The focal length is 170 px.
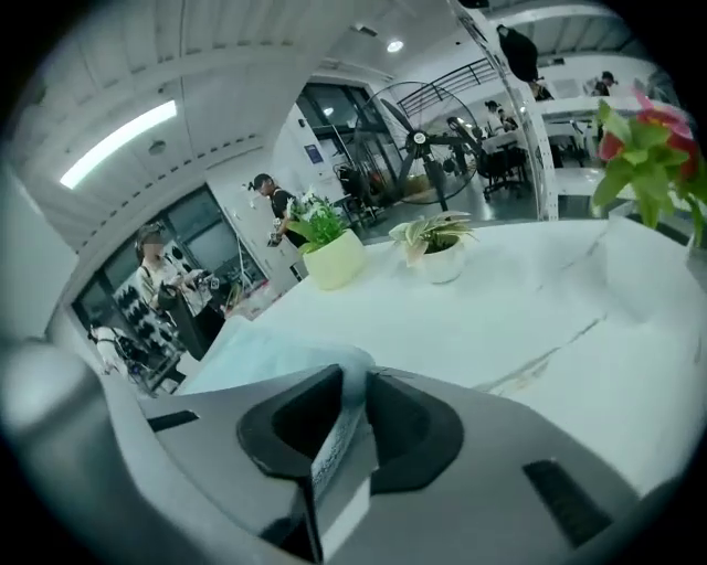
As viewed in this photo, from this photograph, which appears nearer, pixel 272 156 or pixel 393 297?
pixel 393 297

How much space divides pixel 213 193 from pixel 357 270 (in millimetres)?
3177

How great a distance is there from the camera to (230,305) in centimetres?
234.8

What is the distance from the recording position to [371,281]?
26.0 cm

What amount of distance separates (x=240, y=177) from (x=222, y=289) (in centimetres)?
196.2

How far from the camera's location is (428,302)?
167 millimetres

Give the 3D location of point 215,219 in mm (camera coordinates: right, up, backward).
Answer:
(-2433, 1183, -2319)

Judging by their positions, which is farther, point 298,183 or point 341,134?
point 341,134

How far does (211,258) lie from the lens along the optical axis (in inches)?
92.29

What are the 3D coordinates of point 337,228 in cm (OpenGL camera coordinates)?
(-3.1, 10.3, -29.0)

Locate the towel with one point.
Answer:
[255, 353]

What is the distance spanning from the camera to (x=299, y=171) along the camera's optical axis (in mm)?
2791

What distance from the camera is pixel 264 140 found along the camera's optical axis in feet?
7.290

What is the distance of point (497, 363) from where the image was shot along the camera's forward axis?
3.34 inches

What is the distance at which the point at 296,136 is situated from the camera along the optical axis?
2.639 meters

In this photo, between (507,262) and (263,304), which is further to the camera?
(263,304)

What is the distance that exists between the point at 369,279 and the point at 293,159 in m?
3.649

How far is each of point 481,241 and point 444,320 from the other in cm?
15.8
